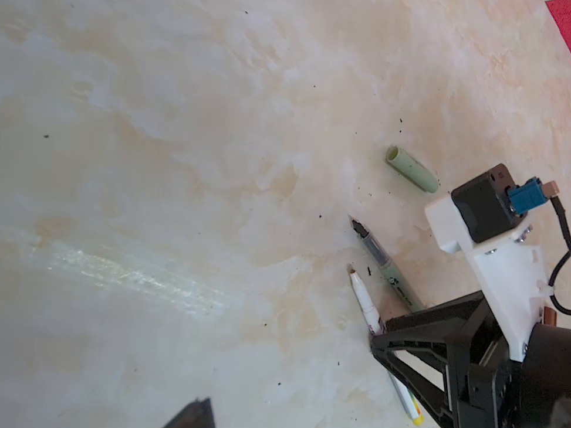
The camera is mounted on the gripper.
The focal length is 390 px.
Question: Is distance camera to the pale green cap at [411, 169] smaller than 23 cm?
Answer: nope

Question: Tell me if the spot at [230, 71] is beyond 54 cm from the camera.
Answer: nope

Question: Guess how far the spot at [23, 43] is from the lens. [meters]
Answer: approx. 0.188 m

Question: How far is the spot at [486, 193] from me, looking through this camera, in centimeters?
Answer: approx. 18.5 cm

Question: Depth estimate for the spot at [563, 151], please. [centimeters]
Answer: approx. 50.4 cm

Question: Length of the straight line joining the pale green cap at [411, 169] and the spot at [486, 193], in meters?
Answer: approx. 0.117 m

